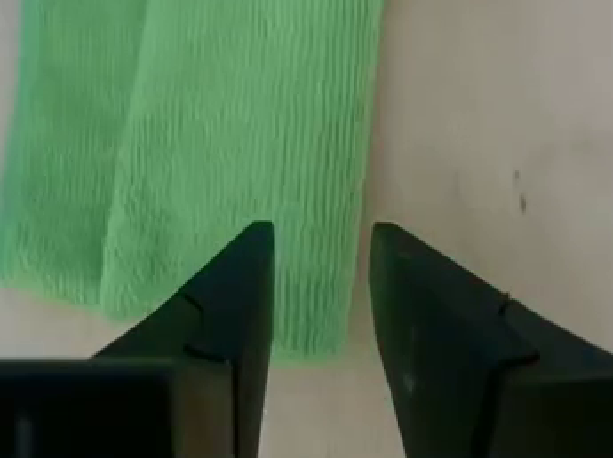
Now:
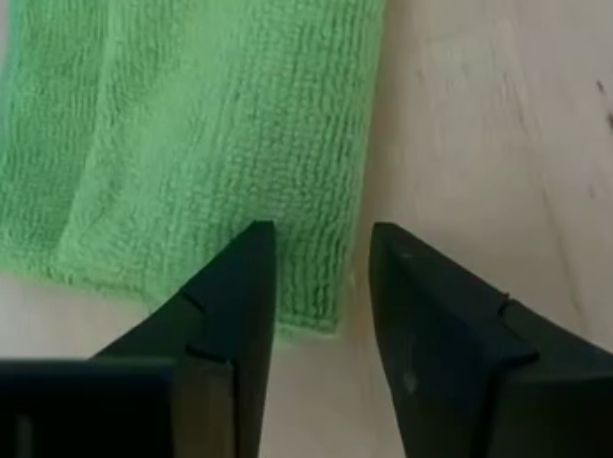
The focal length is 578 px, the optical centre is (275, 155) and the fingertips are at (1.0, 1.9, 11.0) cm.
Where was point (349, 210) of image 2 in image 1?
[346, 250]
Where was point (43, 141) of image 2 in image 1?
[59, 174]
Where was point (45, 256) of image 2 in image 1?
[61, 280]
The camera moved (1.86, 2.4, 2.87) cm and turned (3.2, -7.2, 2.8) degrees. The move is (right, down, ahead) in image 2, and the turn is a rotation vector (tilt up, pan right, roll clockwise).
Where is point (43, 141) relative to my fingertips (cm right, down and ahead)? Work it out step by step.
In image 1: (59, 174)
Lens distortion: small
With the camera's turn undone = (59, 174) rotated by (-3.2, 7.2, -2.8) degrees = (140, 214)
Parallax in x = 140 - 43 = 97 px
Pixels from centre = 140 - 275 = -135 px
Depth = (focal length × move right - pixels from centre × move ahead) / parallax = (578 × 1.86 - (-135) × 2.87) / 97 = (1075.08 - (-387.45)) / 97 = 1462.53 / 97 = 15.1 cm
Right of the camera = (x - centre x) × depth / focal length = (43 - 275) × 15.1 / 578 = -6.1 cm
Down from the camera = (y - centre y) × depth / focal length = (141 - 155) × 15.1 / 578 = -0.4 cm
Offset = (right, down, depth) - fingertips = (-6.1, -0.4, 15.1) - (1.0, 1.9, 11.0) = (-7.1, -2.3, 4.1) cm
Between the fingers? no
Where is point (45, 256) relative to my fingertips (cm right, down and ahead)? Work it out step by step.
In image 1: (61, 280)
Lens distortion: small
With the camera's turn undone = (61, 280) rotated by (-3.2, 7.2, -2.8) degrees = (145, 317)
Parallax in x = 145 - 45 = 100 px
Pixels from centre = 145 - 275 = -130 px
Depth = (focal length × move right - pixels from centre × move ahead) / parallax = (578 × 1.86 - (-130) × 2.87) / 100 = (1075.08 - (-373.1)) / 100 = 1448.18 / 100 = 14.5 cm
Right of the camera = (x - centre x) × depth / focal length = (45 - 275) × 14.5 / 578 = -5.8 cm
Down from the camera = (y - centre y) × depth / focal length = (256 - 155) × 14.5 / 578 = 2.5 cm
Offset = (right, down, depth) - fingertips = (-5.8, 2.5, 14.5) - (1.0, 1.9, 11.0) = (-6.8, 0.6, 3.5) cm
Between the fingers? no
